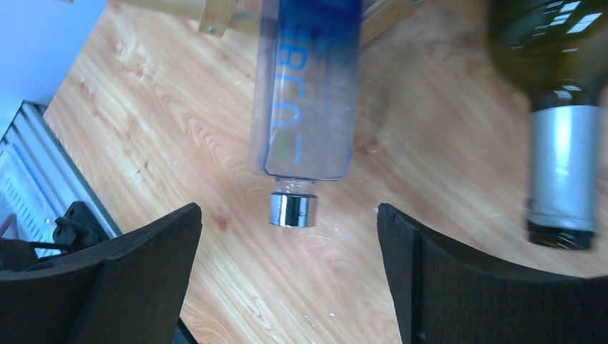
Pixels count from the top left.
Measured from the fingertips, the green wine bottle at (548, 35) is 15.2 centimetres away.
